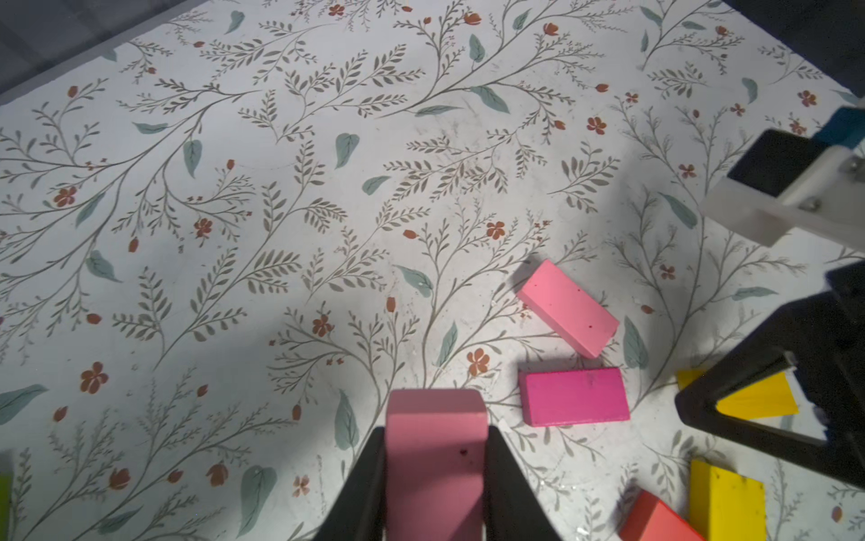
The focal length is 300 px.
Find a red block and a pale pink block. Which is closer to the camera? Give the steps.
Red block: pixel (653, 523), depth ≈ 16.5 cm
Pale pink block: pixel (437, 427), depth ≈ 7.8 cm
Compare the depths: 7.8 < 16.5
Closer: pale pink block
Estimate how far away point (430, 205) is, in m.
0.229
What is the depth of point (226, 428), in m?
0.183
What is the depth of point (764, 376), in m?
0.142
